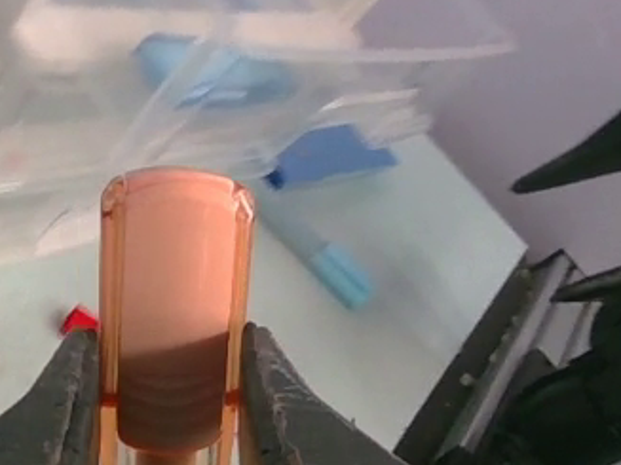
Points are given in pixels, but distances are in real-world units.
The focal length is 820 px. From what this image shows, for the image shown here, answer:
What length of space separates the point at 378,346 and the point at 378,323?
2.1 centimetres

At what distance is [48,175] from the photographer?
0.318 m

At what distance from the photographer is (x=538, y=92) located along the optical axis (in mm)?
822

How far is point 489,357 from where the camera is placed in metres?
0.629

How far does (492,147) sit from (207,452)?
2.466 feet

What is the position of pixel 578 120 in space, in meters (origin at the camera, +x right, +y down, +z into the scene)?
(0.248, -0.105, 0.817)

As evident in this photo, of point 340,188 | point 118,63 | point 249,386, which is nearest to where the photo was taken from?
point 249,386

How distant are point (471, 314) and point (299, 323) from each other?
200 mm

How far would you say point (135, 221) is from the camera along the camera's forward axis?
0.132 m

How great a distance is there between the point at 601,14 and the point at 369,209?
312 mm

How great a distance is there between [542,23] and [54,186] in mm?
596

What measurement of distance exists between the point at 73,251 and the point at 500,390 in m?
0.337

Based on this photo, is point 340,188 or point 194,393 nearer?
point 194,393

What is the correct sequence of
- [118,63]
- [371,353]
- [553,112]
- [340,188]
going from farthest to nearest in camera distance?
[553,112] > [340,188] > [371,353] > [118,63]

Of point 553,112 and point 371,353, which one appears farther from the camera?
point 553,112

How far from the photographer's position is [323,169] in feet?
1.946

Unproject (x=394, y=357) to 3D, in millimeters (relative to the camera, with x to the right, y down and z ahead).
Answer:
(52, 82, 543)

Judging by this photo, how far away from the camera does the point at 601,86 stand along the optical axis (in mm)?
800

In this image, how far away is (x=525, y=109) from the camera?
0.832m

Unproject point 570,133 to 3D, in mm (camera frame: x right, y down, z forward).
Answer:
(242, -93, 821)

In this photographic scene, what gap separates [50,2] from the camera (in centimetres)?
25.2

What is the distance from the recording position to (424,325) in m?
0.595

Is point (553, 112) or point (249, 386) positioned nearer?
point (249, 386)
